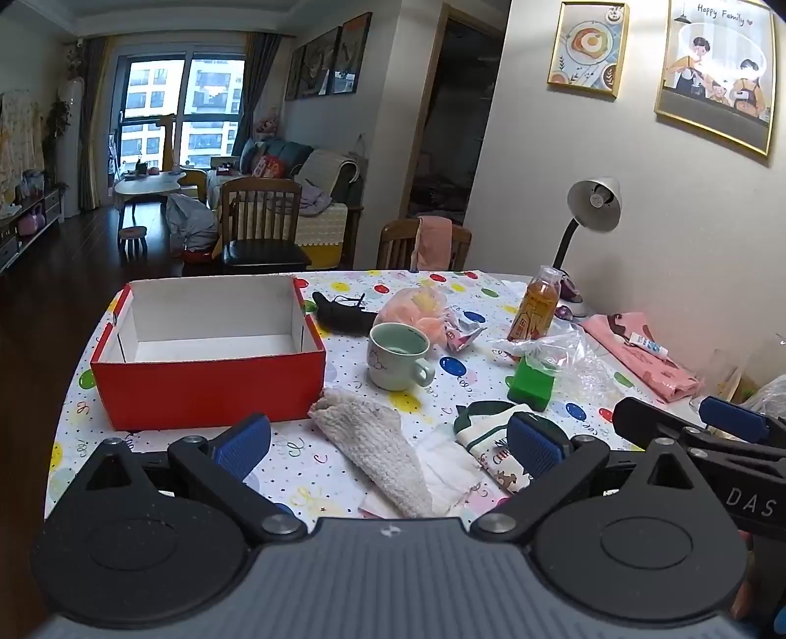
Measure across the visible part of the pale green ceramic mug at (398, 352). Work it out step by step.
Real span ≈ 10.2 cm
Endpoints: (393, 322), (404, 389)
Span in the image = √((404 - 393)² + (389 - 322)²) = 68 px
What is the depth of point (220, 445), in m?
0.10
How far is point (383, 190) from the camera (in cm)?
231.9
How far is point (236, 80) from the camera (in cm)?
365.4
